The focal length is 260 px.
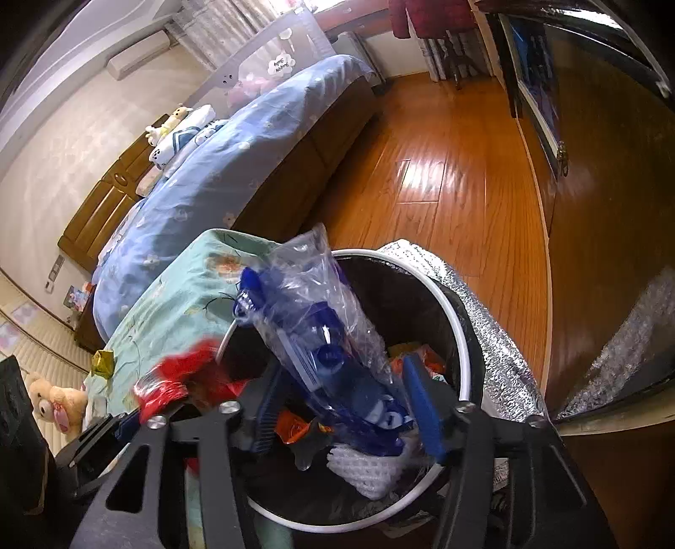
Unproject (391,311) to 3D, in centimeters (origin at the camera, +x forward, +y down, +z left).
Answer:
(22.9, 1.8, -4.3)

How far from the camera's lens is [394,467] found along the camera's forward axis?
14.9cm

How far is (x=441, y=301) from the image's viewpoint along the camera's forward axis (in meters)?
0.14

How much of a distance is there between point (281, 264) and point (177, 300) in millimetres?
227

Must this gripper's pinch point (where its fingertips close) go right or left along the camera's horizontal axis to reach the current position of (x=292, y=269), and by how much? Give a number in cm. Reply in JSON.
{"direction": "left", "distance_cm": 2.1}

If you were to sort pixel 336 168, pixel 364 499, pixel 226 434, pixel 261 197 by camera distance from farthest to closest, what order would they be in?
pixel 336 168 > pixel 261 197 > pixel 364 499 > pixel 226 434

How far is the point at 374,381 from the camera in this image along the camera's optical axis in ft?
0.33

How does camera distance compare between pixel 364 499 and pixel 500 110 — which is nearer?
pixel 364 499

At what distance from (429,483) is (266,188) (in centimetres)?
86.8

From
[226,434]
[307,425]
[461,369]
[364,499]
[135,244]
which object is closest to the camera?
[226,434]

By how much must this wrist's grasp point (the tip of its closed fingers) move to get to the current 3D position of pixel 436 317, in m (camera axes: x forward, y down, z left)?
(0.032, -0.020, -0.059)

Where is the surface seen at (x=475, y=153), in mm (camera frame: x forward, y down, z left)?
(836, -554, -531)

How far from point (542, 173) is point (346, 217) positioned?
689 mm

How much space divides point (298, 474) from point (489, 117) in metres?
1.47

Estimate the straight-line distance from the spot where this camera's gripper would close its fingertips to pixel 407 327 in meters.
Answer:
0.12

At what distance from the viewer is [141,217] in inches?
21.22

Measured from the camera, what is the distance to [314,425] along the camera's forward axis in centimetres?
19.5

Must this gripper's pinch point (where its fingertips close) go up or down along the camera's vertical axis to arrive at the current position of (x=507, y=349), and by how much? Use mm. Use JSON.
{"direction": "down", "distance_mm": 46}

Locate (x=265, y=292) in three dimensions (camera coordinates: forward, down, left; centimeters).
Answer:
(9.6, 0.0, 2.9)

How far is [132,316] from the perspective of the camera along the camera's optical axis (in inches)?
13.72

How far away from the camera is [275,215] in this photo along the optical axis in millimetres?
843

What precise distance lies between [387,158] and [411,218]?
1.411 ft

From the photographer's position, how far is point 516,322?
1.627 feet

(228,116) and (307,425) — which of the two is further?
(228,116)

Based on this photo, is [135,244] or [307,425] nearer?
[307,425]

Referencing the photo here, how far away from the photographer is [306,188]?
3.119 feet

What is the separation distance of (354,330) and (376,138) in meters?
1.35
